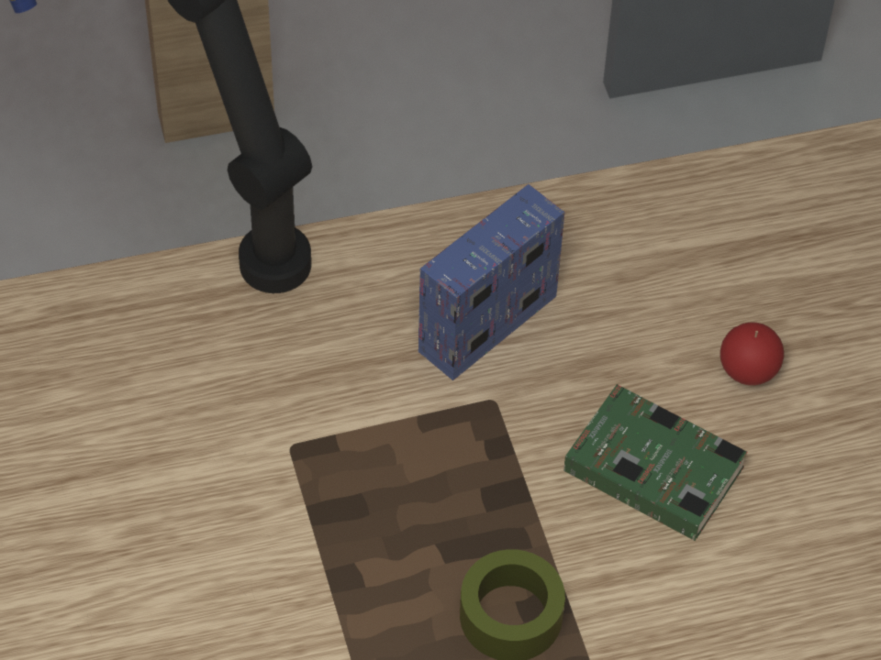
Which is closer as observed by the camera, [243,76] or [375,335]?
[243,76]

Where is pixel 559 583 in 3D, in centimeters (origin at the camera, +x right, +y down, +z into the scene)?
(13.0, 27.7, 259.8)

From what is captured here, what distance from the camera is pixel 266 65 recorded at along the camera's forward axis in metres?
4.078

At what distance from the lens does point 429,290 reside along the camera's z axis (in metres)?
2.717

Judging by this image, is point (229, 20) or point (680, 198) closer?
point (229, 20)

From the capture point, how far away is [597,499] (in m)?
2.720

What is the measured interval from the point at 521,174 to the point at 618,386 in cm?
142.2

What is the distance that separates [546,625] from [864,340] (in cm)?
57.9

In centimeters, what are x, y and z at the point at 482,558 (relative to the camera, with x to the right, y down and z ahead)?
(4.6, 25.2, 261.5)

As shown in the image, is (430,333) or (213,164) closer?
(430,333)

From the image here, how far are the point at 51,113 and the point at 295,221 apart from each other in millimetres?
500

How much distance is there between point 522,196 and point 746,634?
1.856 feet

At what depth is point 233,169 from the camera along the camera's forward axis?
273.6cm

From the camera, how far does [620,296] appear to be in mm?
2890

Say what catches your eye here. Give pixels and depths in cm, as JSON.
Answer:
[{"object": "book", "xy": [655, 462], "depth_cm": 271.3}]

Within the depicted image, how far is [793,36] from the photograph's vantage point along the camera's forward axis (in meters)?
4.242

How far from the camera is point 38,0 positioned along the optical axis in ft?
14.344

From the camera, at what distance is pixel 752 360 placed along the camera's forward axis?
2765 mm
